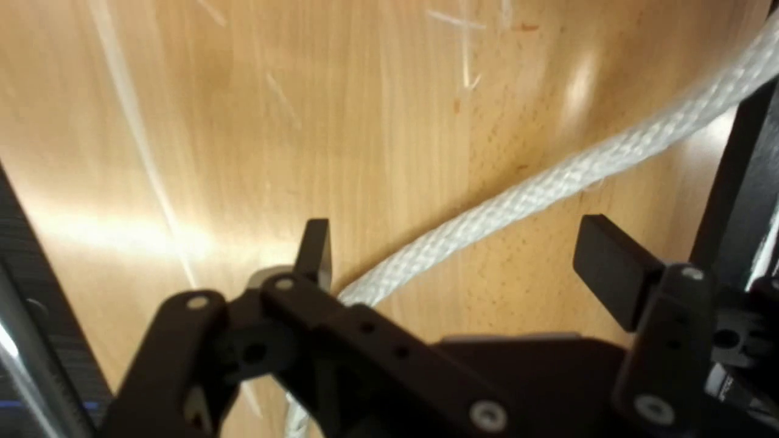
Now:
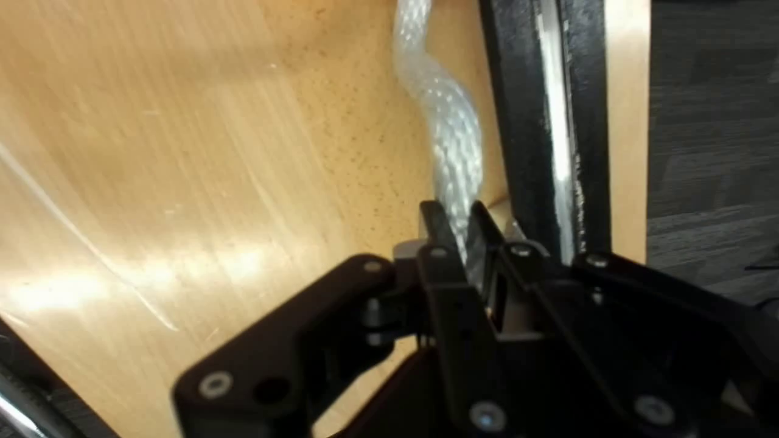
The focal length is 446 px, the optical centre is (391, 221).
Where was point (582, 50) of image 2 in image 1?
out of view
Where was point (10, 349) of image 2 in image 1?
[93, 396]
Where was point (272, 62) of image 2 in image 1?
[460, 201]
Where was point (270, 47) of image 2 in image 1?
[464, 187]
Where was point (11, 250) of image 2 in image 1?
[140, 315]
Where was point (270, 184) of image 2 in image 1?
[407, 307]
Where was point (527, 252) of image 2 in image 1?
on the gripper
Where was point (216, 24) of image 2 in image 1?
[424, 156]
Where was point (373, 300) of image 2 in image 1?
on the gripper
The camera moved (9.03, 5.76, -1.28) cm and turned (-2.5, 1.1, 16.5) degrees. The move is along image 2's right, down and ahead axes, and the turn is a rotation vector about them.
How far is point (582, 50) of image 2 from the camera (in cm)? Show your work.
In image 1: out of view, so can't triangulate
Depth by eye ≈ 24.1 cm
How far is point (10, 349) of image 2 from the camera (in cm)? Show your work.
In image 1: (93, 396)
Lens distortion: small
Corrected for the turn = (93, 396) rotated by (2.5, -1.1, -16.5) degrees = (146, 453)
Disparity in x = 146 - 10 = 136 px
Pixels from centre = 146 - 391 = -245 px
Depth = (focal length * move right - pixels from centre * move ahead) / disparity = (446 * 9.03 - (-245) * (-1.28)) / 136 = (4027.38 - 313.6) / 136 = 3713.78 / 136 = 27.3 cm
